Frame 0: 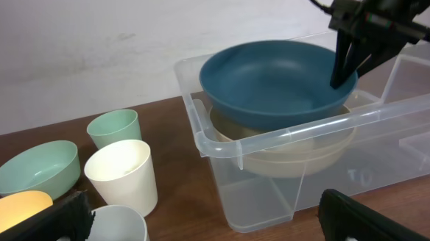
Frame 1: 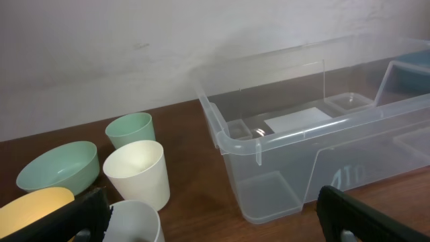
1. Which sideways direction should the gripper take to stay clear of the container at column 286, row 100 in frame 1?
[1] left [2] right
[1]
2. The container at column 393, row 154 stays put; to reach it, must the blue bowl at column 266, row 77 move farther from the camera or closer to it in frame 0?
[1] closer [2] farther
[1]
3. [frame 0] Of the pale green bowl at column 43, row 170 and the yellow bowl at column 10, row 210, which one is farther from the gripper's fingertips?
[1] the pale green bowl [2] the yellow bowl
[1]
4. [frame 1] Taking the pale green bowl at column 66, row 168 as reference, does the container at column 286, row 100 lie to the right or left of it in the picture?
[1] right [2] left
[1]
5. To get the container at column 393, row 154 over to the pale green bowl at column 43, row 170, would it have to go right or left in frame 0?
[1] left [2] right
[1]
